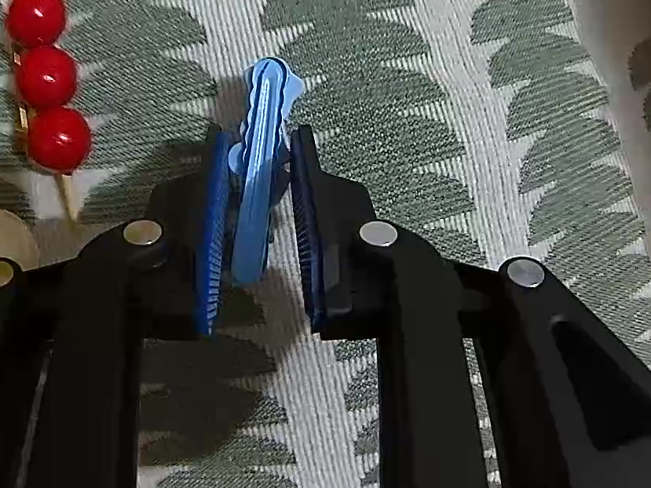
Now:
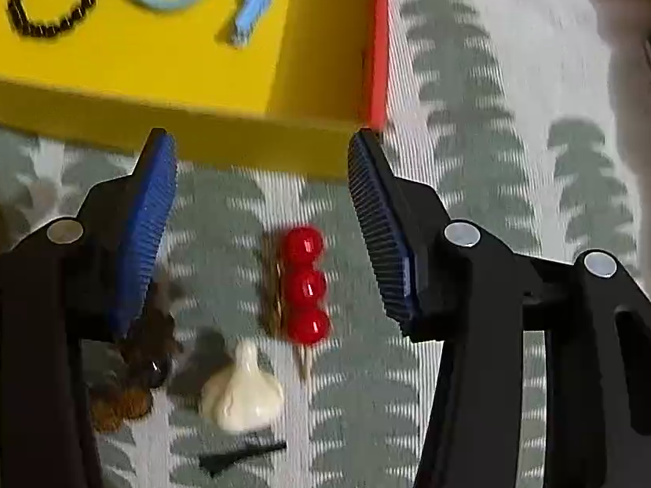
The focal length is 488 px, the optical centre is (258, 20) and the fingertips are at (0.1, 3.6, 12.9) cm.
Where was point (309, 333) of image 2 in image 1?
[56, 144]
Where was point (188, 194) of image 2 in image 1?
out of view
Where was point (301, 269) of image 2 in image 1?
[37, 50]
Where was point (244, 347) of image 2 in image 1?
out of view
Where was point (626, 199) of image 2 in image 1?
out of view
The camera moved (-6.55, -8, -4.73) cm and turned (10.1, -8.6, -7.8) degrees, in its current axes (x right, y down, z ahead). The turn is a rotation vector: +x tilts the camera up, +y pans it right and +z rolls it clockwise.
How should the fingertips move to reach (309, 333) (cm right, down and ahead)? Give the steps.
Same point in image 1: (56, 144)
Lens distortion: too large to triangulate
Depth ≈ 17.1 cm
Right of the camera ≈ 2.1 cm
Down from the camera ≈ 13.0 cm
From the fingertips = (right, down, depth) - fingertips = (2.1, 13.0, 17.1) - (0.1, 3.6, 12.9) = (2.0, 9.4, 4.2) cm
Between the fingers? no
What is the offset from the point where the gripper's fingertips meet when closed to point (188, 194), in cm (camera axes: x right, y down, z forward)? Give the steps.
Same point in image 1: out of view, so can't triangulate
Depth ≈ 21.9 cm
Right of the camera ≈ -3.3 cm
Down from the camera ≈ 8.3 cm
From the fingertips = (right, down, depth) - fingertips = (-3.3, 8.3, 21.9) - (0.1, 3.6, 12.9) = (-3.4, 4.7, 9.0) cm
Between the fingers? no
